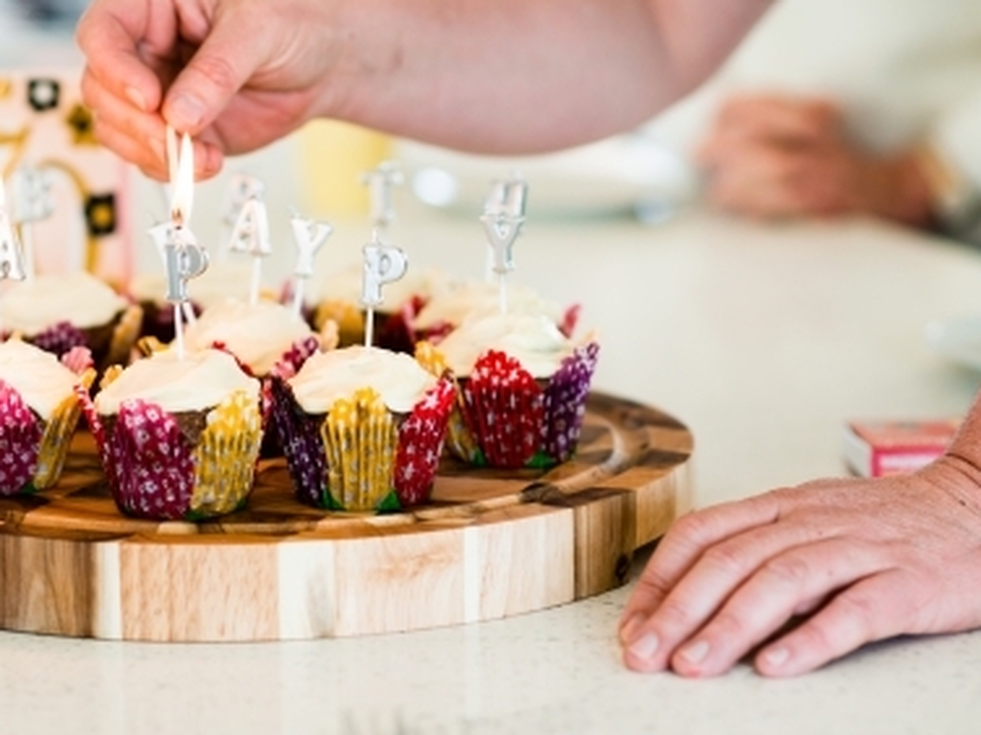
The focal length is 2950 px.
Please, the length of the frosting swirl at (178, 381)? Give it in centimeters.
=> It measures roughly 6.2 cm.
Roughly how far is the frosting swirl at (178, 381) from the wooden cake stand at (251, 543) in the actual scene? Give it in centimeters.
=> It comes to 8.4 cm.
